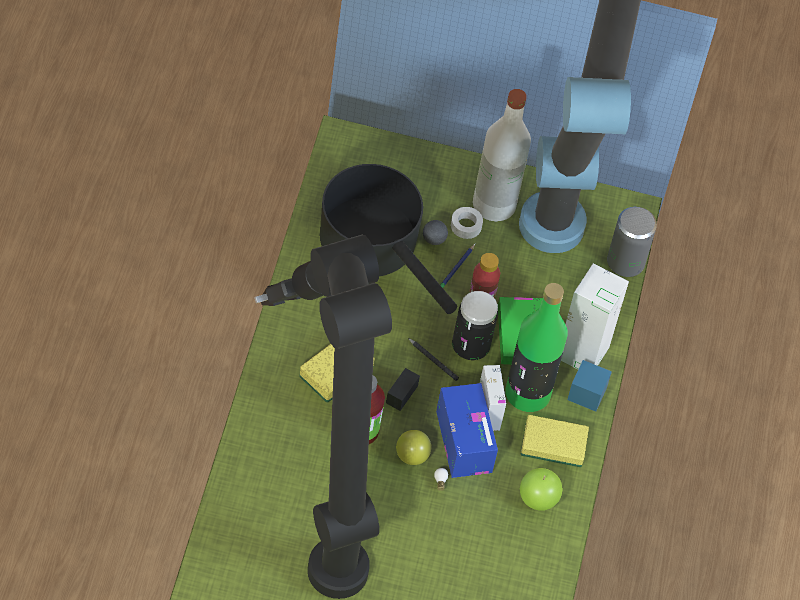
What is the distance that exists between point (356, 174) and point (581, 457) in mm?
631

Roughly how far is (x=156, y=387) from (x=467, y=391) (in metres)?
1.223

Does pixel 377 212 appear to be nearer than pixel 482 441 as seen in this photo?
No

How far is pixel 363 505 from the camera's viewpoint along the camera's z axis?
4.068m

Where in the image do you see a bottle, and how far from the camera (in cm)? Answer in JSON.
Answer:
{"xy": [503, 162], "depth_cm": 452.4}

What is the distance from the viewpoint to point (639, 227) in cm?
453.4

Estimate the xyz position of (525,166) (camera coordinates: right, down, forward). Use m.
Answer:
(0.212, -0.225, 4.584)

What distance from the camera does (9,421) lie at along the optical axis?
17.614ft

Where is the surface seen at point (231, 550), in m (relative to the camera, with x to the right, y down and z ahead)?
(-0.265, 0.393, 4.260)

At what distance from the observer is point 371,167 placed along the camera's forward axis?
180.76 inches

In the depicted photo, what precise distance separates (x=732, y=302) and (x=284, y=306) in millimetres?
1472

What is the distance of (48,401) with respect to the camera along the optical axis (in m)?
5.403

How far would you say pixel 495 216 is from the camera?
465.2 centimetres

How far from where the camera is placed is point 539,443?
4394mm

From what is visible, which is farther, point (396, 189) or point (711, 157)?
point (711, 157)

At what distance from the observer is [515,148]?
4503 mm

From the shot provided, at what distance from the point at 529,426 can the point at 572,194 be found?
41.0 centimetres

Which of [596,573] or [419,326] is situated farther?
[596,573]
